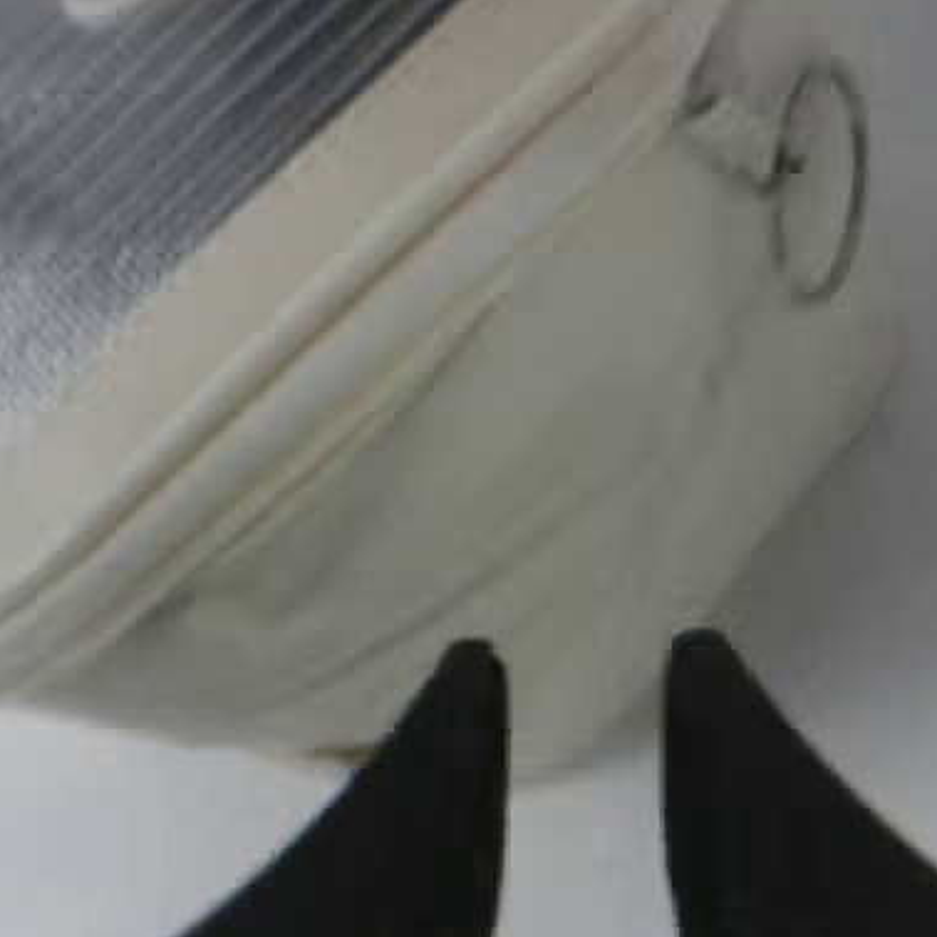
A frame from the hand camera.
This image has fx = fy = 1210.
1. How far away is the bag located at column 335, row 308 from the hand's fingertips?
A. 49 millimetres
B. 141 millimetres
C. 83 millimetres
A
